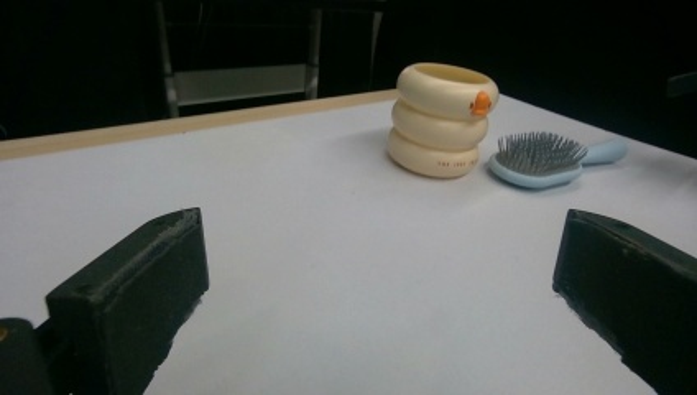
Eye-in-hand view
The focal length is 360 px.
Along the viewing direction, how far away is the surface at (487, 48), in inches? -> I'd estimate 45.7 inches.
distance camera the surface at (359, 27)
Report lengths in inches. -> About 84.7 inches from the camera.
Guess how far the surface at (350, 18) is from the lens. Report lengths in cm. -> Estimated at 209.1 centimetres.
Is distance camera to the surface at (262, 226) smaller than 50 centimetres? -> yes
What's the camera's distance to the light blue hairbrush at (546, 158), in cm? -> The camera is 38.2 centimetres from the light blue hairbrush at (546, 158).
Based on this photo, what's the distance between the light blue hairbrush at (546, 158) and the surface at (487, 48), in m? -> My estimate is 0.931 metres.
